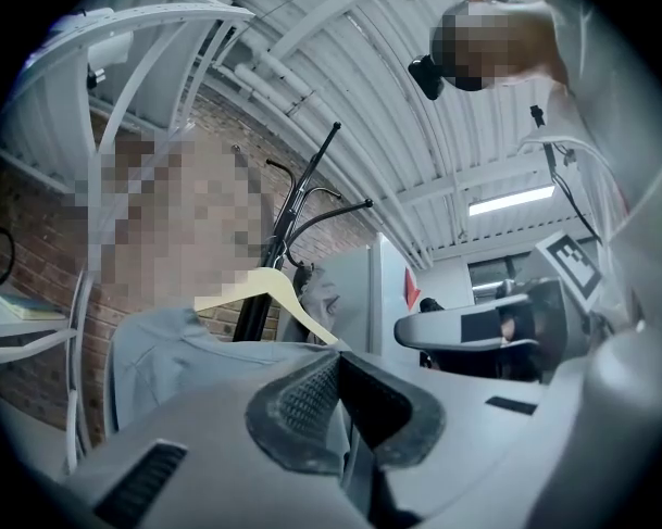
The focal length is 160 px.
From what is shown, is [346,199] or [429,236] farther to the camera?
[429,236]

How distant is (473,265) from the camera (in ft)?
8.877

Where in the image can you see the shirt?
(183, 343)

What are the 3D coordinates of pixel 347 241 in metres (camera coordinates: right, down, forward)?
(0.155, -0.220, 1.555)

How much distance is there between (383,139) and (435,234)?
1979 mm

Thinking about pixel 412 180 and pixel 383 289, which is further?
pixel 412 180

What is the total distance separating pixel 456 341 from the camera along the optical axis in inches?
3.10

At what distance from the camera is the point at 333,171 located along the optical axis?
136.0 cm

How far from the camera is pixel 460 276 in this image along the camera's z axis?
2.659 meters

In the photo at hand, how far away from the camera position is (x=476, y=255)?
2.588 m

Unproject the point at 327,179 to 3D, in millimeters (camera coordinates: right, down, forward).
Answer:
(-36, -832, 1512)

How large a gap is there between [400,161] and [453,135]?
24.52 inches

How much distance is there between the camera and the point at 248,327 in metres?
0.293

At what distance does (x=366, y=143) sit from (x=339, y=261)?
1489mm

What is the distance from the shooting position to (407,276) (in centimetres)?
66.1

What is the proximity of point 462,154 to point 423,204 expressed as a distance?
0.853 metres

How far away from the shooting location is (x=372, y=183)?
5.231 ft

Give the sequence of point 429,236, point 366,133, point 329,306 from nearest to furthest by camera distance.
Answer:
point 329,306 < point 366,133 < point 429,236
